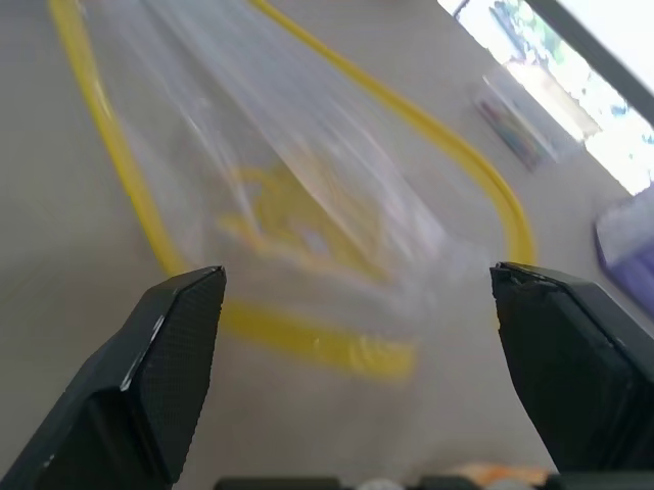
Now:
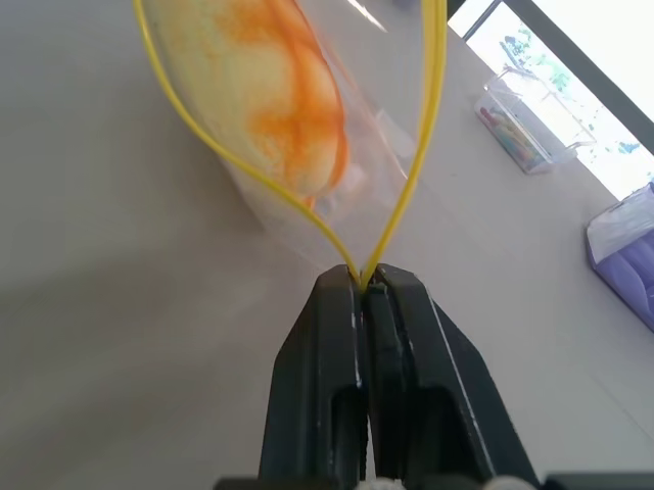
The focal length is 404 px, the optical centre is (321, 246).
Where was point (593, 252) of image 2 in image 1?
[604, 252]
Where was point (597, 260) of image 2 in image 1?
[609, 262]
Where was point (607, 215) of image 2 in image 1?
[619, 213]
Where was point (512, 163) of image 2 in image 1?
[516, 160]
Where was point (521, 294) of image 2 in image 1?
hidden
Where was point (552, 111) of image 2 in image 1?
[555, 99]
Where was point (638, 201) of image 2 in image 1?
[650, 195]
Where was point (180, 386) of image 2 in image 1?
out of view
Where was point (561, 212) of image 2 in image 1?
[569, 209]
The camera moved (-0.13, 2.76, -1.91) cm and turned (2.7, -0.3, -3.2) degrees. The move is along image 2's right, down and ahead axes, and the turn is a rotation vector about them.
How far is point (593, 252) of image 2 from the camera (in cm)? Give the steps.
In image 1: (604, 252)
Lens distortion: small
Without the rotation = (604, 252) rotated by (-2.7, 0.3, 3.2) degrees = (607, 287)
Disparity in y = 287 - 252 = 35 px
Pixels from centre = 287 - 246 = 41 px
Depth = (focal length * move down - pixels from centre * move ahead) / disparity = (404 * 2.76 - 41 * (-1.91)) / 35 = (1115.04 - (-78.31)) / 35 = 1193.35 / 35 = 34.1 cm
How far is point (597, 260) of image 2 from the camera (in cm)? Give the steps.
In image 1: (609, 262)
Lens distortion: small
Without the rotation = (609, 262) rotated by (-2.7, 0.3, 3.2) degrees = (611, 297)
Disparity in y = 297 - 260 = 37 px
Pixels from centre = 297 - 246 = 51 px
Depth = (focal length * move down - pixels from centre * move ahead) / disparity = (404 * 2.76 - 51 * (-1.91)) / 37 = (1115.04 - (-97.41)) / 37 = 1212.45 / 37 = 32.8 cm
